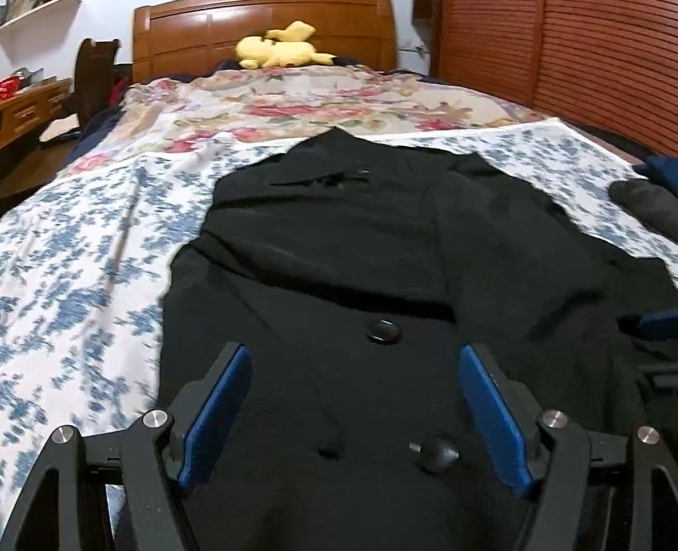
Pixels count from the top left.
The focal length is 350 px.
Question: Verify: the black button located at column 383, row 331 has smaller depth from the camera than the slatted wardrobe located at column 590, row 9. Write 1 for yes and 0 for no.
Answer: 1

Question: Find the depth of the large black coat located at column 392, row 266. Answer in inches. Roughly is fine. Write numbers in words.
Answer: Eleven inches

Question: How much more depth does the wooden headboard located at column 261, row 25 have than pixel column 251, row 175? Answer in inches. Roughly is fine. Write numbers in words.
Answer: Thirty-six inches

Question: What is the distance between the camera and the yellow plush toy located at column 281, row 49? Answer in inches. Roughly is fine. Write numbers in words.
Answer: Fifty-two inches

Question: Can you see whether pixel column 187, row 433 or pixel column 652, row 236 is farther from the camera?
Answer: Pixel column 652, row 236

